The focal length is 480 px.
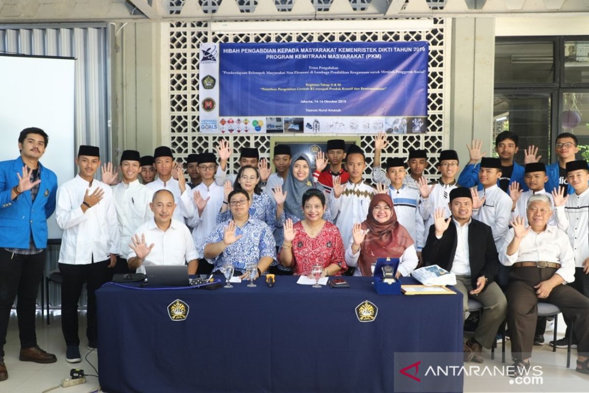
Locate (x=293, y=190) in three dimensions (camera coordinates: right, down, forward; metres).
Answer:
(-0.01, -0.05, 3.83)

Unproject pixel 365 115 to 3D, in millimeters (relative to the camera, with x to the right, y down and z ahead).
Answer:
(756, -855, 5039)

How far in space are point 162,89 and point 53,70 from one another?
1092 millimetres

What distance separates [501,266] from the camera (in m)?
3.73

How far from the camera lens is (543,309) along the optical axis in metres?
3.40

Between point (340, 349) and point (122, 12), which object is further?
point (122, 12)

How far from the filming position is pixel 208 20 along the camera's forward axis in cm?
510

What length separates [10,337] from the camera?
13.3ft

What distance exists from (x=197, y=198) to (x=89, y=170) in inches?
33.5

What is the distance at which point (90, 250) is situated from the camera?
351 centimetres

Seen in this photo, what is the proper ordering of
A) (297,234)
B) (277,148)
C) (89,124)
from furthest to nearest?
(89,124) → (277,148) → (297,234)

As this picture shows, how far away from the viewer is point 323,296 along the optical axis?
2643 millimetres

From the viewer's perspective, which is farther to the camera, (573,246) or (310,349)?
(573,246)

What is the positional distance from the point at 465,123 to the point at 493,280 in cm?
209

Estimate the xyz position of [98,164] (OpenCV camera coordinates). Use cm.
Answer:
(-152, -24, 368)

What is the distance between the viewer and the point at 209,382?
2.68 metres

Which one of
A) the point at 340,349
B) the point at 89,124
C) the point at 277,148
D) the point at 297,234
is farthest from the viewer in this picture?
the point at 89,124

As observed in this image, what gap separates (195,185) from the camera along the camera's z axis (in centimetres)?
457

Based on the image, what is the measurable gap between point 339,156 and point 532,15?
2603 mm

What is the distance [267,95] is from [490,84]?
92.6 inches

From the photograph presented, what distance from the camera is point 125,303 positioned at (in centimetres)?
271

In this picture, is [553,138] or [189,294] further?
[553,138]

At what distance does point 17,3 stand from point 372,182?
4148mm
